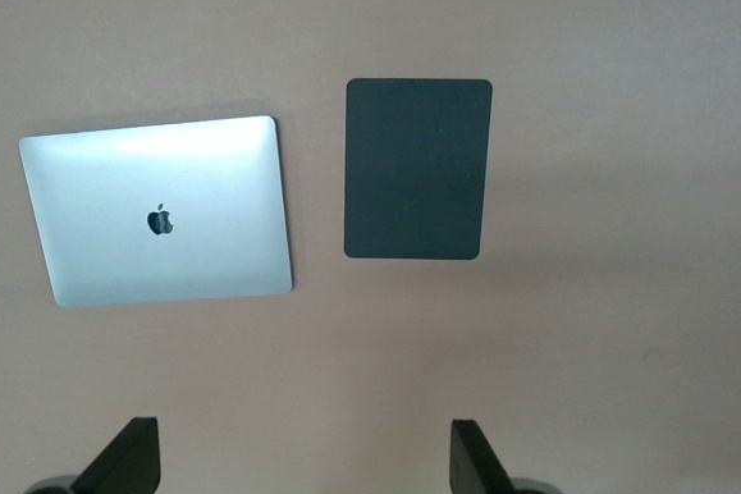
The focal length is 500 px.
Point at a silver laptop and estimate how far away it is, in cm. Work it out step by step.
Pixel: (168, 213)
Edge pixels: (37, 225), (283, 203)
Size in the image = √((283 − 37)² + (225 − 203)²) = 247 px
Physical size ≈ 30.7 cm
Distance from the camera = focal length × physical size / size in the image = 500 × 30.7 / 247 = 62.1 cm
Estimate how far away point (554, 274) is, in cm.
60.9
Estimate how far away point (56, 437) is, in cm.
68.7
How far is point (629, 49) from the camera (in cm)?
54.3
